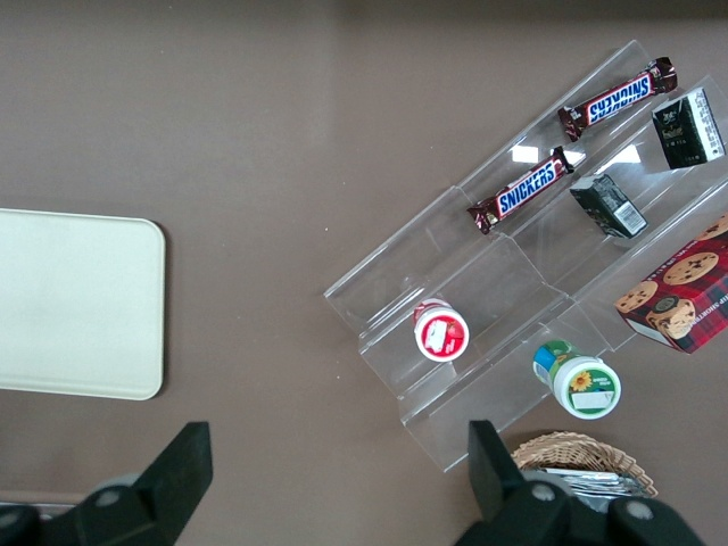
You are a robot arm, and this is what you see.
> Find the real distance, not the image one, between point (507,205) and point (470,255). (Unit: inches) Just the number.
4
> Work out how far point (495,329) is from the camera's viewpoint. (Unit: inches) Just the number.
24
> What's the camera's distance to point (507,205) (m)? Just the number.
0.52
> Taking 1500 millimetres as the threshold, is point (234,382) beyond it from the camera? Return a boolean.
false
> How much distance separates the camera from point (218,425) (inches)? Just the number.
26
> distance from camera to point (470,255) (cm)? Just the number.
59
